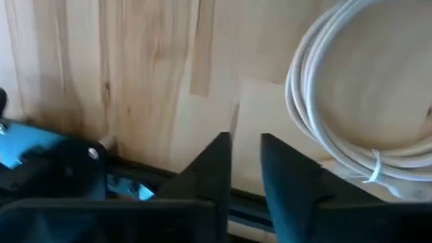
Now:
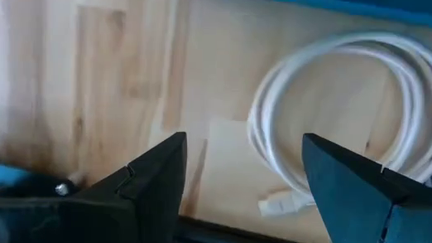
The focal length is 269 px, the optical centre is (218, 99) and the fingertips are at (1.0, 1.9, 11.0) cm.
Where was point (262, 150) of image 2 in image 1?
[302, 117]
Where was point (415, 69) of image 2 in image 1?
out of view
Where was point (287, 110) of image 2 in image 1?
[332, 71]
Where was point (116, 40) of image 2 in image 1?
out of view
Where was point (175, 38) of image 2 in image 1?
out of view
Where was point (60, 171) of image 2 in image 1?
[92, 135]
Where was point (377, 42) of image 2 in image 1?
out of view
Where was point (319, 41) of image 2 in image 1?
out of view
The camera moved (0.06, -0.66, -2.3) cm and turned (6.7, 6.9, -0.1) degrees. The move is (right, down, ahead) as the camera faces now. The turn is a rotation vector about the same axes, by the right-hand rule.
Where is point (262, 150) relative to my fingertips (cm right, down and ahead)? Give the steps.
In image 1: (302, 117)
Lens distortion: small
Corrected for the turn = (302, 117) rotated by (-6.7, -6.9, 0.1) degrees = (268, 148)
Disparity in x = 268 − 262 = 6 px, too small to triangulate
Depth by eye ≈ 23.0 cm
Right of the camera = (x − centre x) × depth / focal length = (262 − 218) × 23.0 / 269 = 3.8 cm
Down from the camera = (y − centre y) × depth / focal length = (150 − 99) × 23.0 / 269 = 4.4 cm
Offset = (right, down, depth) − fingertips = (3.8, 4.4, 23.0) − (1.0, 1.9, 11.0) = (2.8, 2.5, 12.0) cm
Between the fingers? no
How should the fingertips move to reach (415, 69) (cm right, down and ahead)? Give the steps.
In image 1: out of view, so can't triangulate
Depth by eye ≈ 20.1 cm
Right of the camera ≈ 15.0 cm
Down from the camera ≈ -2.3 cm
Offset = (right, down, depth) − fingertips = (15.0, -2.3, 20.1) − (1.0, 1.9, 11.0) = (14.0, -4.2, 9.1) cm
Between the fingers? no
